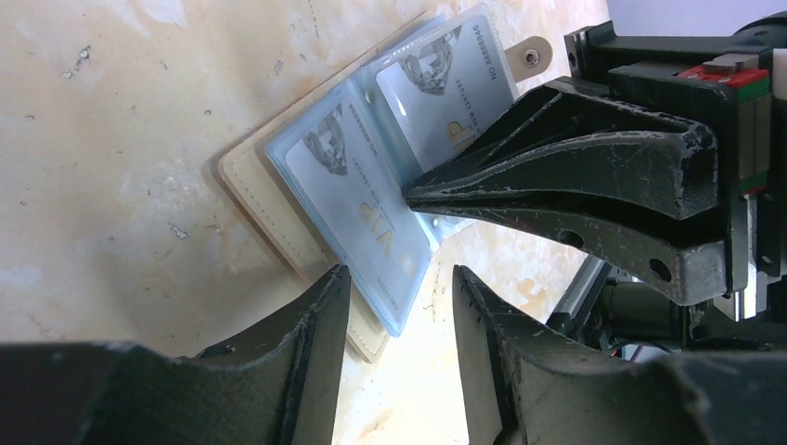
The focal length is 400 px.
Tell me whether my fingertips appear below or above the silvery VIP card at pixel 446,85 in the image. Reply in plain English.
The fingertips appear below the silvery VIP card at pixel 446,85 in the image.
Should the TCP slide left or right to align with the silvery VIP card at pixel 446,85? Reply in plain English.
Right!
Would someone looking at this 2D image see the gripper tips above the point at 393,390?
Yes.
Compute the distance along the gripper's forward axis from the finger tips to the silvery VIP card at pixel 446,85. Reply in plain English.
It's 3.5 in.
